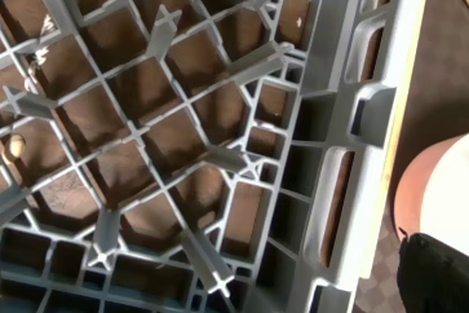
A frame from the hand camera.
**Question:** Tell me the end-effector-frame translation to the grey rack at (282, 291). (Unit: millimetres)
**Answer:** 51 mm to the right / 129 mm down / 101 mm forward.

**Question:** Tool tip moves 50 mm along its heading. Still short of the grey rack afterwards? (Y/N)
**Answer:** Y

